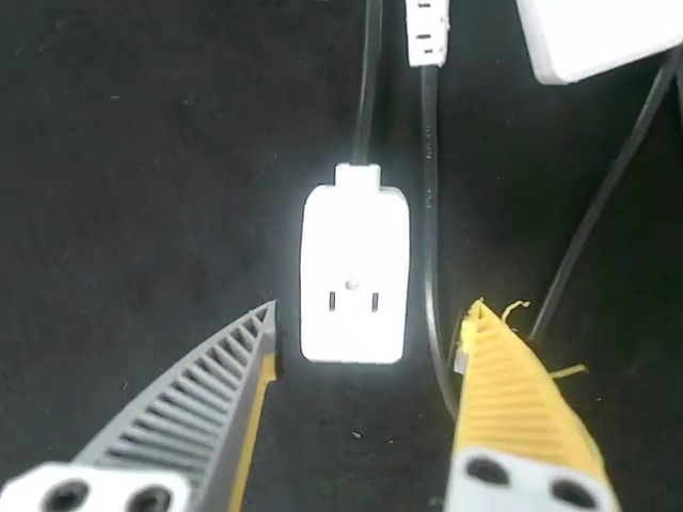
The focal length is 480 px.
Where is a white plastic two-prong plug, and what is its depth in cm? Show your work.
Position in the image: (356, 219)
Edge pixels: (351, 362), (358, 165)
Size in pixels = sqrt((358 - 351)^2 + (362 - 165)^2) = 197 px
Real size ≈ 5.5 cm
Depth = focal length * real size / size in pixels = 480 * 5.5 / 197 = 13.4 cm
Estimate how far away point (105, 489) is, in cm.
6.9
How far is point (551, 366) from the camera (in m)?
0.146
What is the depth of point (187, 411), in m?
0.088
